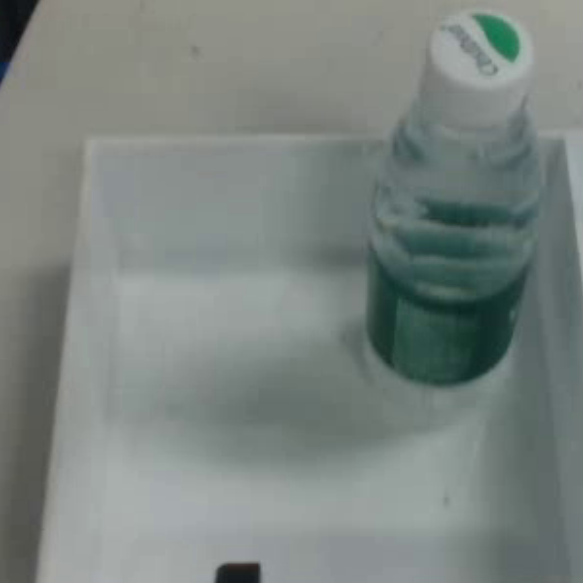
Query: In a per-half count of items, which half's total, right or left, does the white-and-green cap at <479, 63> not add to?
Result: Left.
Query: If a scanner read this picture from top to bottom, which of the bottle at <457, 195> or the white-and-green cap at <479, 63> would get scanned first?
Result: The white-and-green cap.
